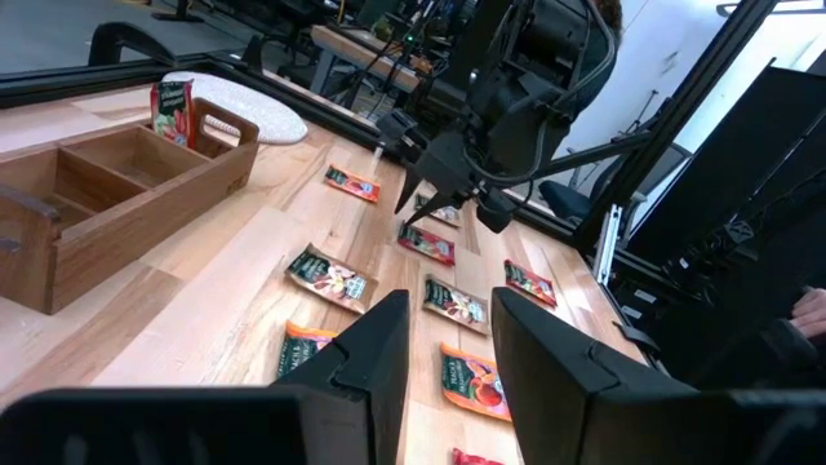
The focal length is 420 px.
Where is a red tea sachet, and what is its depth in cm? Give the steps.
Position in the image: (173, 115)
Edge pixels: (152, 114), (192, 114)
Size in the image = 192 - 152 = 40 px
Physical size: about 3.5 cm
Distance = focal length * physical size / size in the image = 420 * 3.5 / 40 = 36.8 cm
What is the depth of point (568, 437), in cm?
6.5
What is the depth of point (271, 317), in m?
0.305
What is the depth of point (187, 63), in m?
0.627
